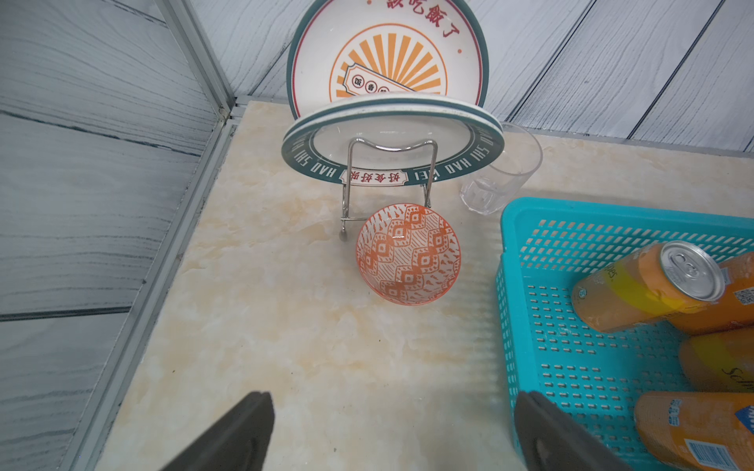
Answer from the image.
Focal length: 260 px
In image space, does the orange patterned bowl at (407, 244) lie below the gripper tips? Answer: No.
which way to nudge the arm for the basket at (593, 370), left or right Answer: From what I can see, right.
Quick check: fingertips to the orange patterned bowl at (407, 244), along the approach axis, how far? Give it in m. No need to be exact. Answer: Roughly 0.24 m.
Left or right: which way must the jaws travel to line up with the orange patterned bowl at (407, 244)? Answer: Right, that's it.
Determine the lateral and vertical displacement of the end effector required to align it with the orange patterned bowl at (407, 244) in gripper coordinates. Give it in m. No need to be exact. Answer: It's 0.03 m to the right and 0.06 m down in the gripper's frame.
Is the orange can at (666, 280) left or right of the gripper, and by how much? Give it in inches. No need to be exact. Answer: Looks like 10 in to the right.
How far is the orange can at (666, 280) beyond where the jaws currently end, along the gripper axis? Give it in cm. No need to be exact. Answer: 13 cm along the approach axis.
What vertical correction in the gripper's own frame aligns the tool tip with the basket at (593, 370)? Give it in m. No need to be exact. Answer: The up/down move of the end effector in its own frame that lines it up with the basket at (593, 370) is 0.17 m down.
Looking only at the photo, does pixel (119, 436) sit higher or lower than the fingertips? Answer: In the photo, pixel (119, 436) appears lower than the fingertips.
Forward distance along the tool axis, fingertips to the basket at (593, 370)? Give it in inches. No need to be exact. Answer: I'd say 6 in.
